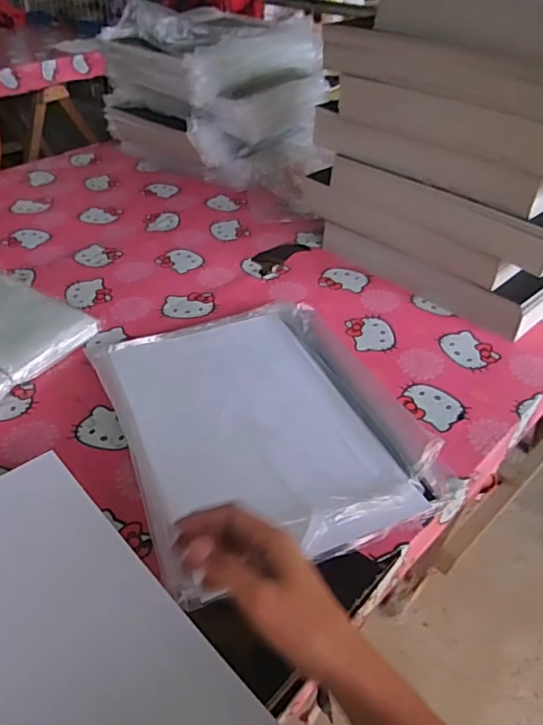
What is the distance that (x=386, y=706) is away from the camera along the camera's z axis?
331 millimetres

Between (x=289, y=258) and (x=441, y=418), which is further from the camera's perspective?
(x=289, y=258)

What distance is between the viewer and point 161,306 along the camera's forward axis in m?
0.895

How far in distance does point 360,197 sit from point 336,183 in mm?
51

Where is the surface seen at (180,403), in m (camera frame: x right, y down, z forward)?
(-0.114, 0.051, 0.683)

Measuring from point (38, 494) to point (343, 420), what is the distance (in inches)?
13.85

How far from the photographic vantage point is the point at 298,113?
132.0cm

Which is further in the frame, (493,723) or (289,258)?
(493,723)

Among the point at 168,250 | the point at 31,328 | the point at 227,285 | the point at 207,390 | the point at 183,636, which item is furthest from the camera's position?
the point at 168,250

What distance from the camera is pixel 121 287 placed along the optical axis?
0.938 meters

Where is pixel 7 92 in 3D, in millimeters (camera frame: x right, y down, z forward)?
(-1085, -1107, 2237)

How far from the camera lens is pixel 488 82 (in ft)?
2.419

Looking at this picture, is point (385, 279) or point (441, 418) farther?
point (385, 279)

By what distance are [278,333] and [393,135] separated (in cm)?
36.1

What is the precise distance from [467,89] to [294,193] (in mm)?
510

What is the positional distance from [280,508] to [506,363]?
426 mm

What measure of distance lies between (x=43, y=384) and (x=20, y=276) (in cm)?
30.1

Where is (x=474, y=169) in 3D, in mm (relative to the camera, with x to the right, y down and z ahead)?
(287, -273, 803)

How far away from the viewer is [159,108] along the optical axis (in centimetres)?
122.6

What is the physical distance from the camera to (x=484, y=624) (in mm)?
1404

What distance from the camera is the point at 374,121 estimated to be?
2.869ft

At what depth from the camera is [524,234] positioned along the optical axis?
0.779m

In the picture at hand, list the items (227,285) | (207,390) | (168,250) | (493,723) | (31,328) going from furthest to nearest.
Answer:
(493,723), (168,250), (227,285), (31,328), (207,390)
